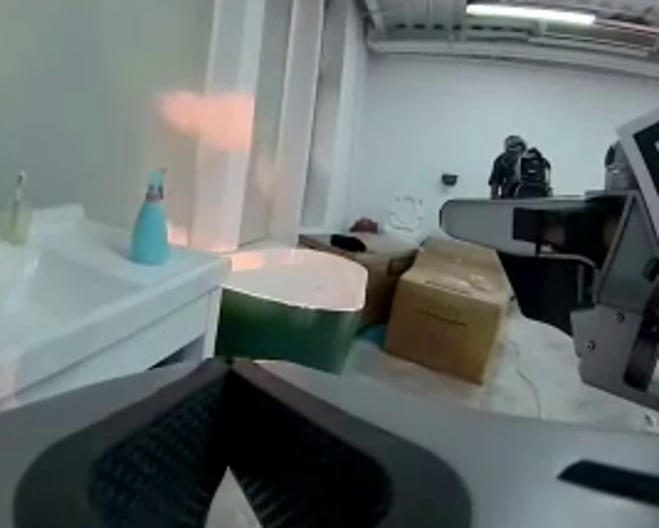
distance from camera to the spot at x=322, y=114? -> 3.40 m
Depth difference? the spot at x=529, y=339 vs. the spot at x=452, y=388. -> 0.71 m
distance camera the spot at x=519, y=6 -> 2.96 m
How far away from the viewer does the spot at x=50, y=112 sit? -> 0.79 m
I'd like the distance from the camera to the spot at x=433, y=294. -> 2.15 m
